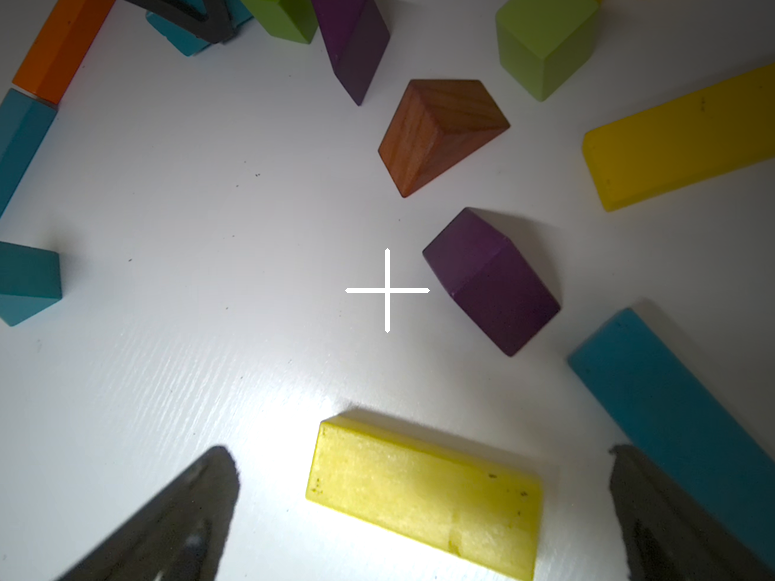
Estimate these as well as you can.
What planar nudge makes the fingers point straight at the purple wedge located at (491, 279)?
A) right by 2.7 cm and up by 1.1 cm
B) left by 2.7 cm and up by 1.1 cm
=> A
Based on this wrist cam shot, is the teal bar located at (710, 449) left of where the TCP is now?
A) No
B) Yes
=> A
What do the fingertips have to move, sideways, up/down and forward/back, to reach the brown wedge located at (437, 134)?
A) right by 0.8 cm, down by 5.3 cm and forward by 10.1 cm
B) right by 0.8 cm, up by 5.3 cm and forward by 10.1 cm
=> B
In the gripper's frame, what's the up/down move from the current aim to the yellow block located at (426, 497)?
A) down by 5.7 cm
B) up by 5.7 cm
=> A
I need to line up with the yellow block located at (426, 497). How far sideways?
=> right by 0.3 cm
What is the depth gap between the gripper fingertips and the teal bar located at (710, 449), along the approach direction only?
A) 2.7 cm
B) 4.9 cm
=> A
